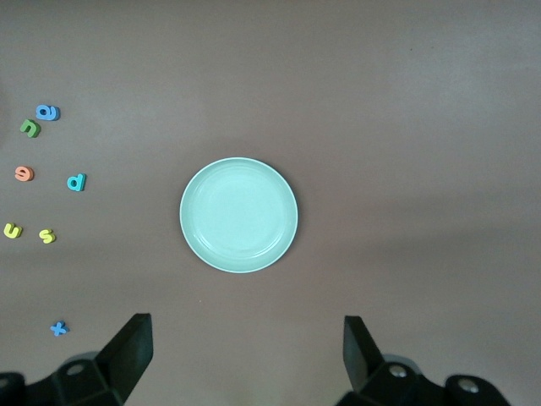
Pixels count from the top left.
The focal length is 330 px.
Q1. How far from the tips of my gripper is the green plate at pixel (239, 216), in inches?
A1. 16.1

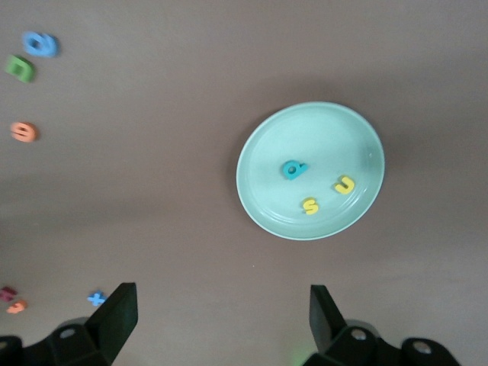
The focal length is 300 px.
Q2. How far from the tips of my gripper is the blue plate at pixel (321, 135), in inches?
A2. 11.1

